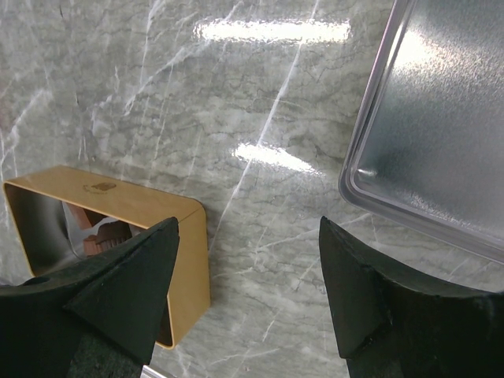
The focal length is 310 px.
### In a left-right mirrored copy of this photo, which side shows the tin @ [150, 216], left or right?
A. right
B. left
A

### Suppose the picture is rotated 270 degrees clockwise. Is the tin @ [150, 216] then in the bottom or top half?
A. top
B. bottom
B

